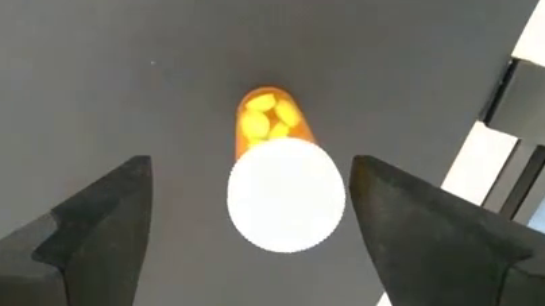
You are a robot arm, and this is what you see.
**you're the gripper. is the amber bottle less than 0.04 metres from your fingertips?
a) Yes b) No**
a)

